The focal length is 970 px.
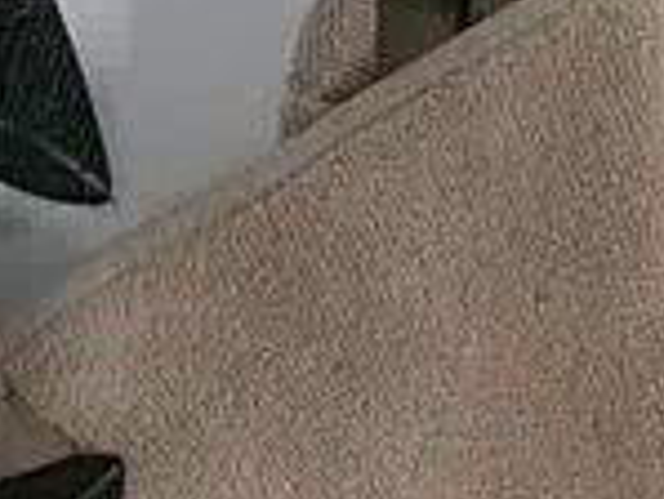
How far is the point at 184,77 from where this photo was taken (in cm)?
24.4

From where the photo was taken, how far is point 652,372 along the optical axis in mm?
243

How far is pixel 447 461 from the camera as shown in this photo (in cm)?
22.9

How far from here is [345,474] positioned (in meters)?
0.218

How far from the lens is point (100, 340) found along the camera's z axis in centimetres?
20.0

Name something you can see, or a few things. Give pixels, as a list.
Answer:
- towel [545,314]

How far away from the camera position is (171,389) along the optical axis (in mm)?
204
